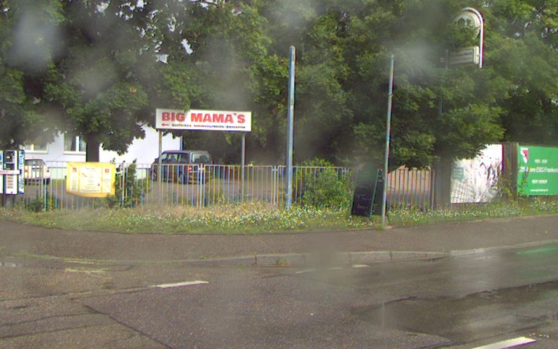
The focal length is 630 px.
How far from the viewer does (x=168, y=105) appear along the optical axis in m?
15.3

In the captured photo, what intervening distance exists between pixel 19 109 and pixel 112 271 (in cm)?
440

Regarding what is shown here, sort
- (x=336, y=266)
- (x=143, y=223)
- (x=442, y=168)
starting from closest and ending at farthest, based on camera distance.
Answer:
(x=336, y=266) → (x=143, y=223) → (x=442, y=168)

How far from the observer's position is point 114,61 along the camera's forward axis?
16.1m

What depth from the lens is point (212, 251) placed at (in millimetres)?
9834

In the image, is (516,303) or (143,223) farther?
(516,303)

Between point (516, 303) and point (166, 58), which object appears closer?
point (166, 58)

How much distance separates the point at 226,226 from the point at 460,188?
9396 millimetres

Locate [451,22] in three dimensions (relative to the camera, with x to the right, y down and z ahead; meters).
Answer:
(4.24, -3.71, 16.73)

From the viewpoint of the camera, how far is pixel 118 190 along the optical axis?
15098mm

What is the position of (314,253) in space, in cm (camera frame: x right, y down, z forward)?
(52, 120, 1015)

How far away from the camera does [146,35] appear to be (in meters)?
14.4

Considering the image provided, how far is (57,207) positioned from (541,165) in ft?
52.0

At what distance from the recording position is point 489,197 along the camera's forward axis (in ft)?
62.8

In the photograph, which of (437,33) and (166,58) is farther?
(437,33)

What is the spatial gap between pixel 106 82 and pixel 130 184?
2580 millimetres

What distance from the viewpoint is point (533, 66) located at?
2203 centimetres

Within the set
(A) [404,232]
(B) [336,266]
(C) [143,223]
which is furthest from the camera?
(A) [404,232]

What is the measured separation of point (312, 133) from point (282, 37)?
120 inches

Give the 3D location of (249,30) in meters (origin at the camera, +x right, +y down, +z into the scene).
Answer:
(-0.74, -3.41, 15.41)

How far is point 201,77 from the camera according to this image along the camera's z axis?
17772 millimetres

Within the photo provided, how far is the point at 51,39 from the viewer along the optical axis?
1519 centimetres

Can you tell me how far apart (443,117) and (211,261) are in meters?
9.73
